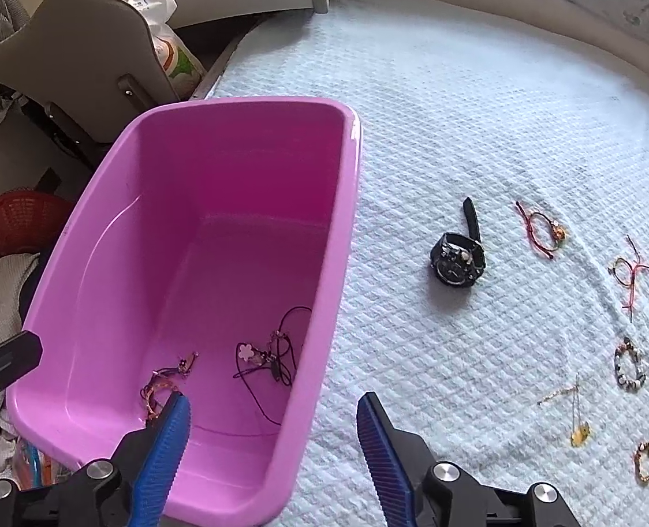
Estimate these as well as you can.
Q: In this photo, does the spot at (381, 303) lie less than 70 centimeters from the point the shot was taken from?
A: yep
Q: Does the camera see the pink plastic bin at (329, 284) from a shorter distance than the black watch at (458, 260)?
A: yep
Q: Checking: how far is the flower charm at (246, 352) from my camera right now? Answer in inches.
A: about 15.1 inches
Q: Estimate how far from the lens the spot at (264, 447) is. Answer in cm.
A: about 33.8 centimeters
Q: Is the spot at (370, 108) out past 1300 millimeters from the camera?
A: nope
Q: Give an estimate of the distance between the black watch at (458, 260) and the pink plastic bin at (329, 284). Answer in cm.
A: about 22.6 centimeters
